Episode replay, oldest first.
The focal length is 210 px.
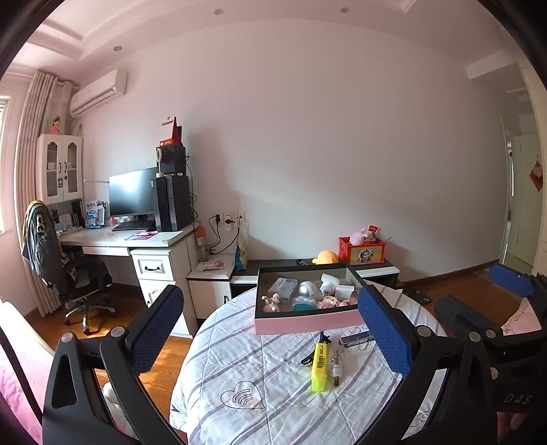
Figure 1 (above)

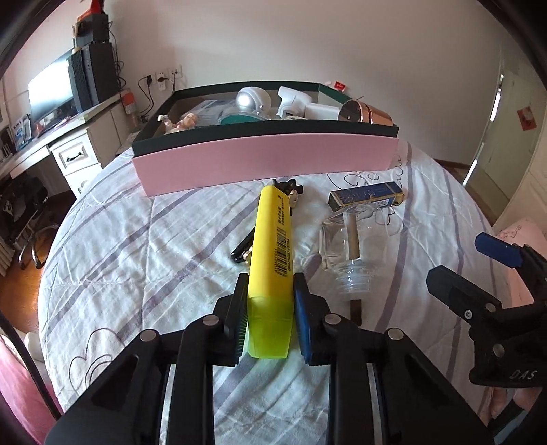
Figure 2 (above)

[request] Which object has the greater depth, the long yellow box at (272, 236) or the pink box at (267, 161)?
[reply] the pink box
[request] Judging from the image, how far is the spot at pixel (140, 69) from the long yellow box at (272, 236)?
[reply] about 1.44 m
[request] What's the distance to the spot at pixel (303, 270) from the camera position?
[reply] about 0.13 m
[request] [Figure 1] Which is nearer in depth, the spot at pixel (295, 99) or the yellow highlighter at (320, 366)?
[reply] the yellow highlighter at (320, 366)
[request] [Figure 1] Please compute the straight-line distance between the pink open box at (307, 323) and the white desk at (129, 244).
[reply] about 1.19 m
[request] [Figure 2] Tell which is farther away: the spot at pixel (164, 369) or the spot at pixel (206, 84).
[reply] the spot at pixel (206, 84)
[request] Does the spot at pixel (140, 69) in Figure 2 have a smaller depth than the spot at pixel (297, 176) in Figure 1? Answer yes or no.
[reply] yes
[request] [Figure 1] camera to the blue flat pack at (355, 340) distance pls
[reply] about 0.35 m
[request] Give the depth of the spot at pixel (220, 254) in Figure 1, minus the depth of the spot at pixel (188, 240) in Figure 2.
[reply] 1.49 m
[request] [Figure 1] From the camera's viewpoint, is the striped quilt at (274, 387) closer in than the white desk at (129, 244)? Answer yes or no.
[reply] yes
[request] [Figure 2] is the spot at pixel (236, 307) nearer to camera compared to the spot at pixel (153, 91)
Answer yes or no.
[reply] yes
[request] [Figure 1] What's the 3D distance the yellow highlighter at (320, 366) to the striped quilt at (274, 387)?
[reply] about 0.09 m
